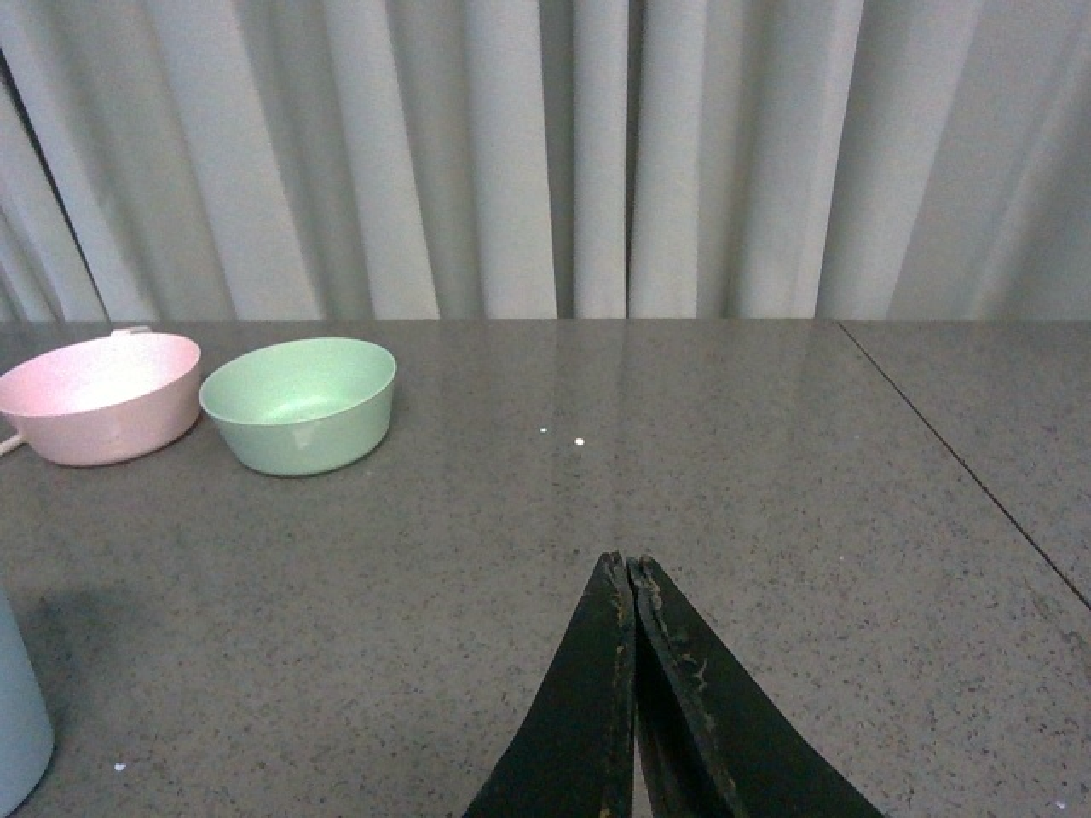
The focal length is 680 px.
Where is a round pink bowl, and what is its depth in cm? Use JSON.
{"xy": [99, 425], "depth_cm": 39.6}
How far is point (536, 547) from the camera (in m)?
0.35
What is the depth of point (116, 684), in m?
0.28
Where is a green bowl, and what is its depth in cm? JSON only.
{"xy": [309, 392], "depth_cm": 47.8}
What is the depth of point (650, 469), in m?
0.41
